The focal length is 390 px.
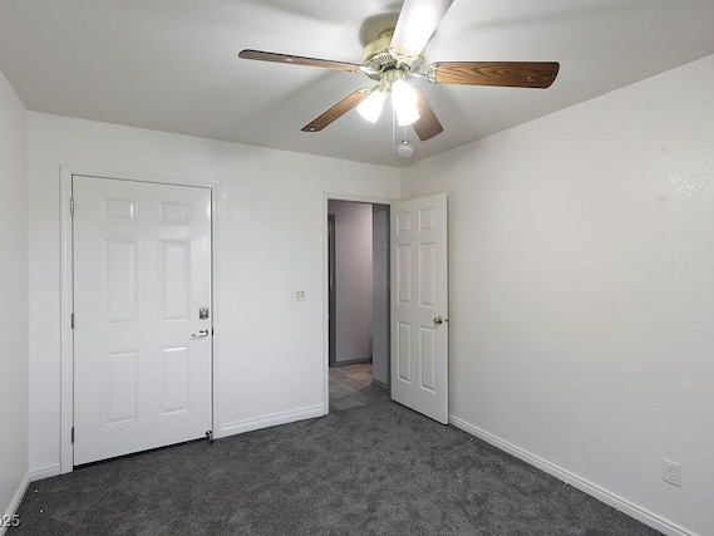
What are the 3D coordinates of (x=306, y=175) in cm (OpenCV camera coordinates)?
(-45, -82, 340)

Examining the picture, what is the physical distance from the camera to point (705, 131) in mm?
1880

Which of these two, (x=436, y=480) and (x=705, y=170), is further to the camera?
(x=436, y=480)

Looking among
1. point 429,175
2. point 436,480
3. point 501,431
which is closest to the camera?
point 436,480

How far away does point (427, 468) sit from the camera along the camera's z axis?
2.57 m

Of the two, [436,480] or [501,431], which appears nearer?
[436,480]

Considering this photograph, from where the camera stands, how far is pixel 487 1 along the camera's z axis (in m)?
1.46

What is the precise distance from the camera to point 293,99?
2290mm

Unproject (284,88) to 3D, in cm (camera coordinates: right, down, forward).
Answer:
(-41, -100, 214)

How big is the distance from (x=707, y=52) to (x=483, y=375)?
7.51 ft

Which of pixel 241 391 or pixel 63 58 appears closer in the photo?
pixel 63 58

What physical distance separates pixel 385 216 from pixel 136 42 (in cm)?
281

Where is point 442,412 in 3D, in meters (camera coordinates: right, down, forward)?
(0.72, 1.22, 3.27)

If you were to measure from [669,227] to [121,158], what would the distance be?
3373mm

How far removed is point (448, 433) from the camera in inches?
122

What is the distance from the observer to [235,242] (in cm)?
308

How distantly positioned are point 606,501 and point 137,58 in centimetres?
342

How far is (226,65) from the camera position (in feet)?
6.22

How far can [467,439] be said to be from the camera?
118 inches

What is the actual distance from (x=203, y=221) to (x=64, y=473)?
191cm

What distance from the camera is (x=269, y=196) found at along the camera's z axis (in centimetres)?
323

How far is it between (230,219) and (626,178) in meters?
2.67

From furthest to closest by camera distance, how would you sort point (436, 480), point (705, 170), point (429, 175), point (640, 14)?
point (429, 175) > point (436, 480) > point (705, 170) > point (640, 14)
